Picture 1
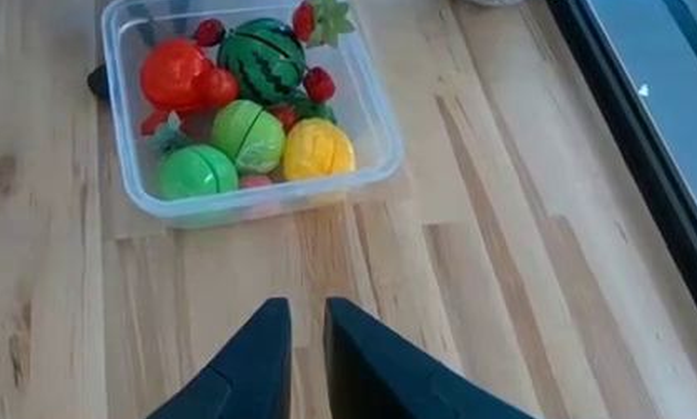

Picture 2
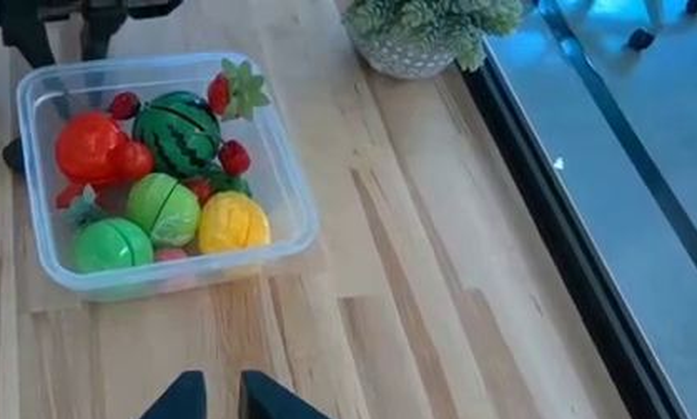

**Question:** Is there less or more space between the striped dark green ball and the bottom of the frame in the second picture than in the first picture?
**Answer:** less

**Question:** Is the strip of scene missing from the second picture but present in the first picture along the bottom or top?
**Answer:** bottom

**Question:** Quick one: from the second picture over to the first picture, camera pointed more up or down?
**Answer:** down

